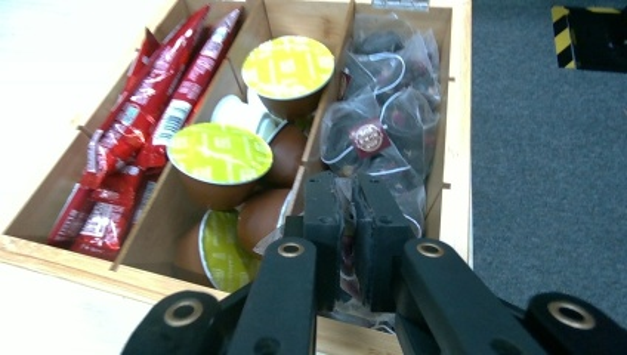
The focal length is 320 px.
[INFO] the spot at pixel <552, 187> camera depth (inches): 43.5
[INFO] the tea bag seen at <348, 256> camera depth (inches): 3.8
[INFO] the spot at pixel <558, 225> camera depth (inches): 40.9
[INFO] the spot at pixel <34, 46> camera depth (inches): 14.6
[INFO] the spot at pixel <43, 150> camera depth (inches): 11.4
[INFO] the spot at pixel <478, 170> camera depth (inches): 45.8
